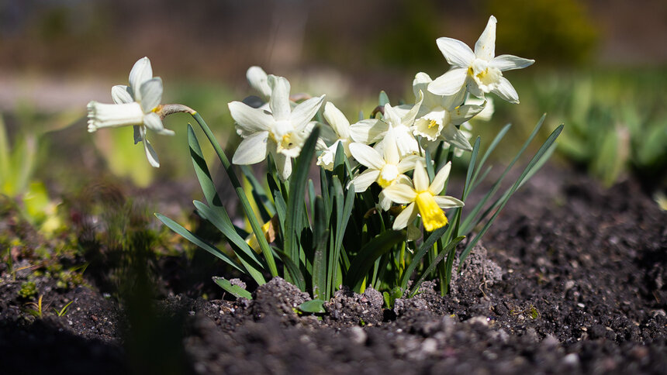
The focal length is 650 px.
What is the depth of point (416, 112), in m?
0.42
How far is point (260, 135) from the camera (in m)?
0.41
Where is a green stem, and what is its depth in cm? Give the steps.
Position in the image: (240, 194)
Opposite edges: (195, 111), (277, 274)
Apparent size = √((277 − 195)² + (274 − 111)²) = 182 px
True size ≈ 12.6 cm
Depth = focal length × true size / apparent size = 650 × 12.6 / 182 = 45.0 cm
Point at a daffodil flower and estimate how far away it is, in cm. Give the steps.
Position in the image: (133, 108)
Opposite edges: (134, 142), (145, 57)
Apparent size = √((145 − 134)² + (142 − 57)²) = 86 px
True size ≈ 5.3 cm
Depth = focal length × true size / apparent size = 650 × 5.3 / 86 = 40.1 cm
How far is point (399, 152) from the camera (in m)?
0.42
